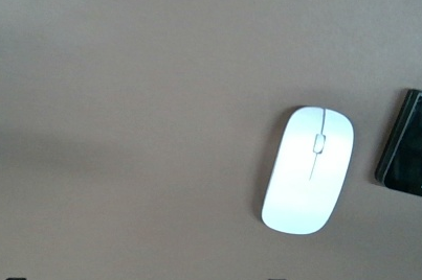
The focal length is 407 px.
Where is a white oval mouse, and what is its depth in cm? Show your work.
Position in the image: (307, 169)
Edge pixels: (291, 234), (326, 110)
Apparent size = √((326 − 291)² + (234 − 110)²) = 129 px
Real size ≈ 11.0 cm
Distance = focal length × real size / apparent size = 407 × 11.0 / 129 = 34.7 cm
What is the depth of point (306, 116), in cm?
32.4
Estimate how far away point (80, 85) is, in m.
0.340
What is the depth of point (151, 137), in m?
0.349
